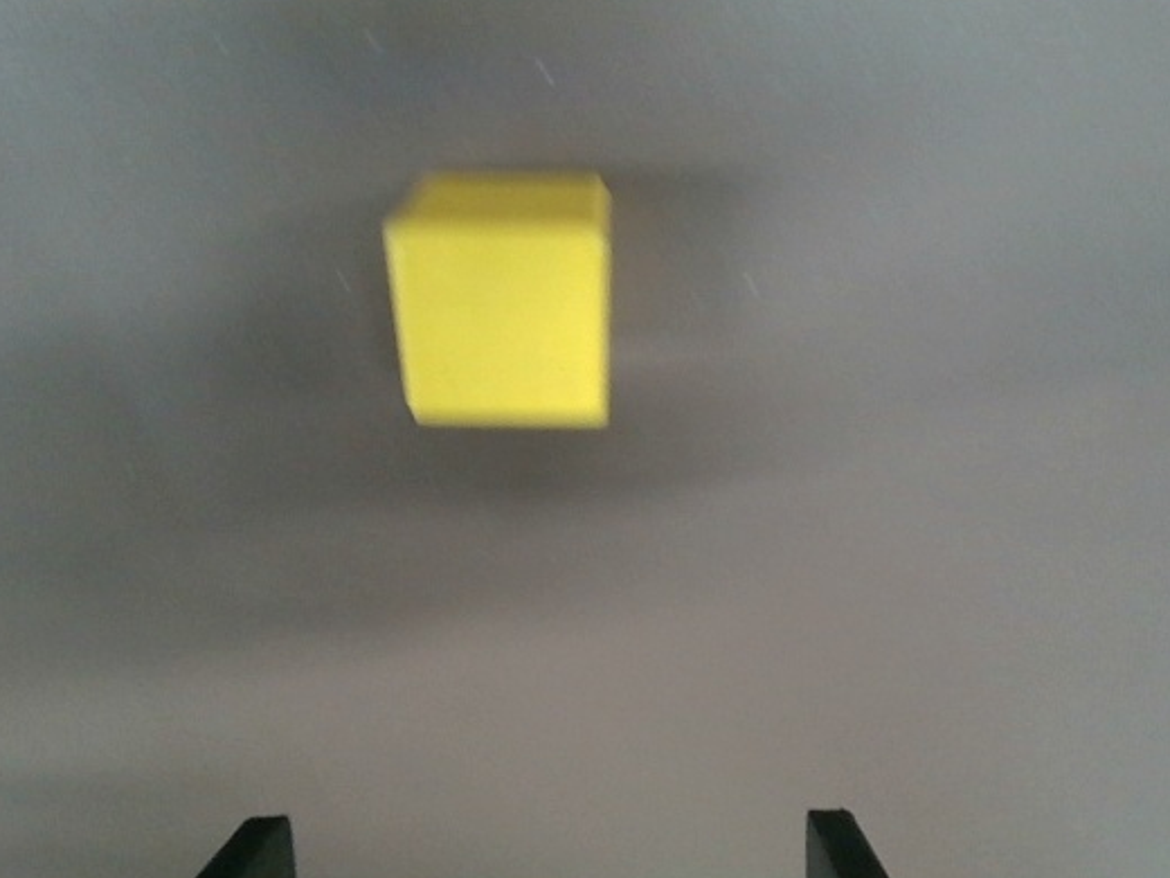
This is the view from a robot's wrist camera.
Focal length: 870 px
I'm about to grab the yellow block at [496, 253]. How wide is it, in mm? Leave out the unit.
53

